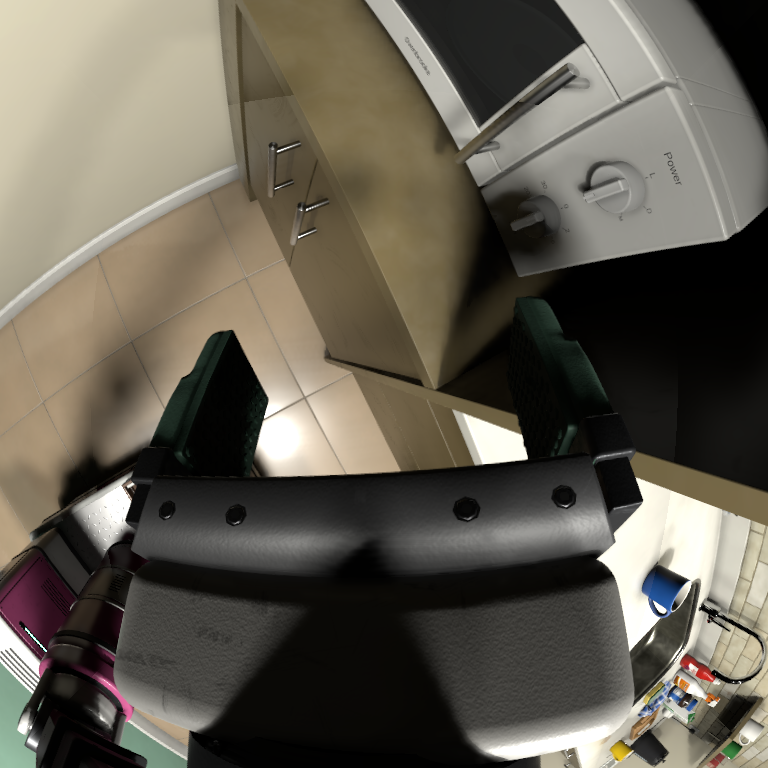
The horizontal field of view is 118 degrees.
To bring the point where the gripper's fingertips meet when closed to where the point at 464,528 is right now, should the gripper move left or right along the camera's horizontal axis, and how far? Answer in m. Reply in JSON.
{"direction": "right", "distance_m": 0.016}

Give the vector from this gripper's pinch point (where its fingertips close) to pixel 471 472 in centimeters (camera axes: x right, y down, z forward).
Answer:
(1.9, 2.7, -6.5)

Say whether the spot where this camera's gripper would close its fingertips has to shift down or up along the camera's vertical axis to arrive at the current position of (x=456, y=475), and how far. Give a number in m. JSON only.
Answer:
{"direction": "down", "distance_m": 0.027}

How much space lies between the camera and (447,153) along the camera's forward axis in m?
0.374

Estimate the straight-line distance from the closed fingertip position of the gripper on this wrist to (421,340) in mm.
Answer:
263

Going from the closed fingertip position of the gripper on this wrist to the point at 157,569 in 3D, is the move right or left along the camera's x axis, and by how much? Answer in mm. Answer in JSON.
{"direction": "left", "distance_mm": 42}

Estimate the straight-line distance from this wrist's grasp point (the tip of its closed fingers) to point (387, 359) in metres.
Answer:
0.417

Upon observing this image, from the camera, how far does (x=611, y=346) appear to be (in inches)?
11.30

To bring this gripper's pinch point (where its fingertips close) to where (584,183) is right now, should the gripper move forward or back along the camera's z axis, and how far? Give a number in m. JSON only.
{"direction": "forward", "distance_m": 0.117}

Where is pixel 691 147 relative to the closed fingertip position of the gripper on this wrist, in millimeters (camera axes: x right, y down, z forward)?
(201, -141, 17)

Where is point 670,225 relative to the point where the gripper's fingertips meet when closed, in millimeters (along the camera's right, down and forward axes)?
(209, -103, 66)

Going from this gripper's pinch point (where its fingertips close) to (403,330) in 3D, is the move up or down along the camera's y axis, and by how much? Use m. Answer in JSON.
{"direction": "up", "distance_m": 0.046}

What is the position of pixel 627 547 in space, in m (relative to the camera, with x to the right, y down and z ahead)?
(0.461, 0.310, 0.557)

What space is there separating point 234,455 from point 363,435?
1.223 metres

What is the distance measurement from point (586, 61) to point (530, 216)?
0.485ft

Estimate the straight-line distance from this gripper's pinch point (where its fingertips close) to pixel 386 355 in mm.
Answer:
412

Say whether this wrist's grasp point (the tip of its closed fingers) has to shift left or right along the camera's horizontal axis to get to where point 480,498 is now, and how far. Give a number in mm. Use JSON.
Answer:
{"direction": "right", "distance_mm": 20}

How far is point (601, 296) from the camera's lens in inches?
17.52

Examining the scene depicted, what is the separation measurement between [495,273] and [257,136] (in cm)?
55.6

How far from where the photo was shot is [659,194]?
0.192m
